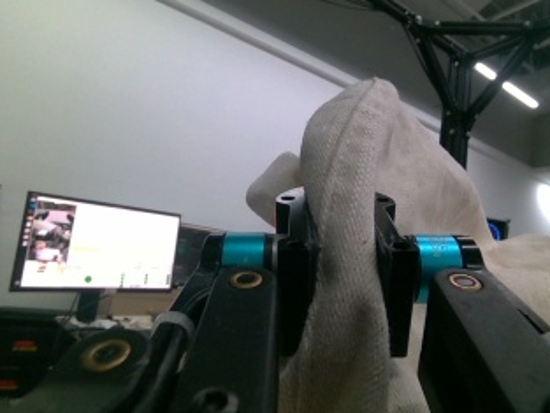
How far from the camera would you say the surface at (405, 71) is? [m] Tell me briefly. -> It's about 4.23 m away.
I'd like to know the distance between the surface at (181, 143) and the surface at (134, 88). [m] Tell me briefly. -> Roughly 0.52 m.
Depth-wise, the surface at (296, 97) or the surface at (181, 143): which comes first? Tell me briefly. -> The surface at (181, 143) is closer.
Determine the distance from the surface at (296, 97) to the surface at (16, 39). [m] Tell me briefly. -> Around 2.15 m, point to point.
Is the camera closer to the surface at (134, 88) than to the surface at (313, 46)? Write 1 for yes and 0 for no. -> 1
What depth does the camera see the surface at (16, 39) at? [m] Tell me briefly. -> It's 2.59 m away.
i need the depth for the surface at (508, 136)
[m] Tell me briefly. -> Around 5.33 m.
